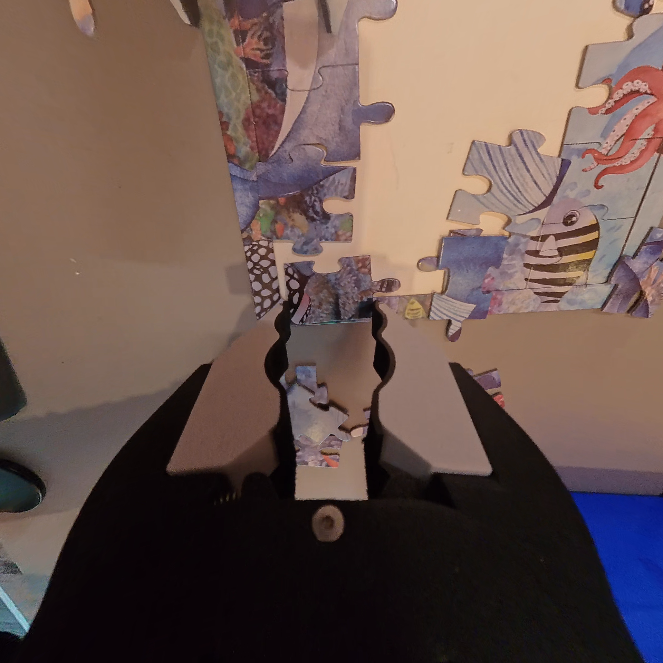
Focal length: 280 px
depth to pixel [164, 330]: 0.168 meters
pixel [114, 31] range from camera: 0.111 meters
pixel [616, 484] camera depth: 0.234 meters
